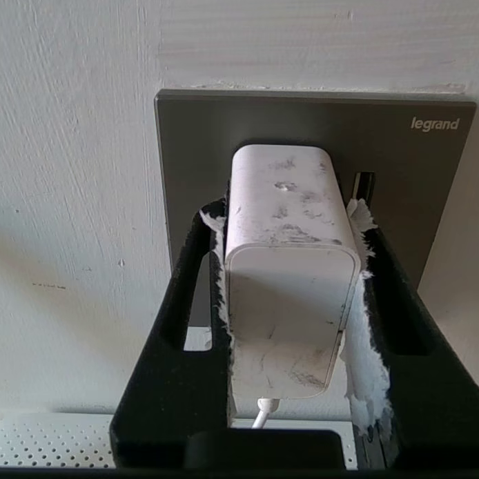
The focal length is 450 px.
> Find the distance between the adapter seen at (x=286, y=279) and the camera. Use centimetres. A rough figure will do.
roughly 10 centimetres
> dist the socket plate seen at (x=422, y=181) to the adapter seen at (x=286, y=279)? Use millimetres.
roughly 70 millimetres
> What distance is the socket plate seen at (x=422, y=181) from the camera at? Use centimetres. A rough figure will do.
roughly 14 centimetres
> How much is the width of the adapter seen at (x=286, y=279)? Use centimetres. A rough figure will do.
roughly 3 centimetres
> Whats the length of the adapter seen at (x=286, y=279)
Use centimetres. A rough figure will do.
roughly 7 centimetres
